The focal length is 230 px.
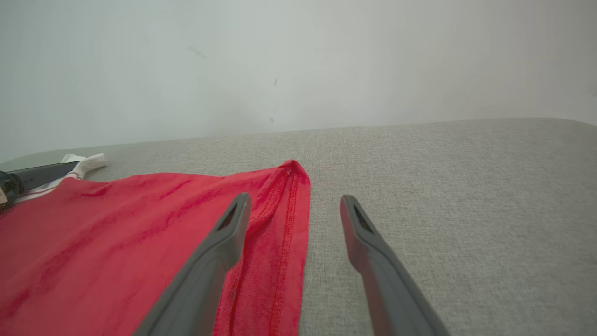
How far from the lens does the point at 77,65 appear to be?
0.544 meters

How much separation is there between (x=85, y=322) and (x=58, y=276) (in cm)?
5.4

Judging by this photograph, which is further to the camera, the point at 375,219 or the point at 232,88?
the point at 232,88

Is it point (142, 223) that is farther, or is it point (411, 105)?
point (411, 105)

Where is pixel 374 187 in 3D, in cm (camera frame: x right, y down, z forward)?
(6.8, 1.9, 20.2)

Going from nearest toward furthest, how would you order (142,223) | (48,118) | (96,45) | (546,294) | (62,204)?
(546,294)
(142,223)
(62,204)
(96,45)
(48,118)

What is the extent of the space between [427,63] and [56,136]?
106.2 centimetres

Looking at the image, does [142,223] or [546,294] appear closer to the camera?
[546,294]

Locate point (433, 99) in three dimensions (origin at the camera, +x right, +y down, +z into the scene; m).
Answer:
(0.312, -0.153, 0.517)

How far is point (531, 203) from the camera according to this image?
17.0cm

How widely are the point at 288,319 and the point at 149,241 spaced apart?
0.122m

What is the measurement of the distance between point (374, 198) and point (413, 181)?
0.043 m

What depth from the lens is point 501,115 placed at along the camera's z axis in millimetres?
521

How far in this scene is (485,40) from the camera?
0.433 m

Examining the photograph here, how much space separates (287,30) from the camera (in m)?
0.460

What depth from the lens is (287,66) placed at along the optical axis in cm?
50.3

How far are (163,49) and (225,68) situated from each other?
5.57 inches

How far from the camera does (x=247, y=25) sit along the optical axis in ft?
1.512

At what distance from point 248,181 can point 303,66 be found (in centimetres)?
37.8

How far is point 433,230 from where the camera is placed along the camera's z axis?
0.527ft

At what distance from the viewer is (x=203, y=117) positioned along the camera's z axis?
0.606 m

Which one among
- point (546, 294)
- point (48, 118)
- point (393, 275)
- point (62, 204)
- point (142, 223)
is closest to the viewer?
point (393, 275)

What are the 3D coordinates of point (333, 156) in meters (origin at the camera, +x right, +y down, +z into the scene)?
(0.041, -0.011, 0.252)
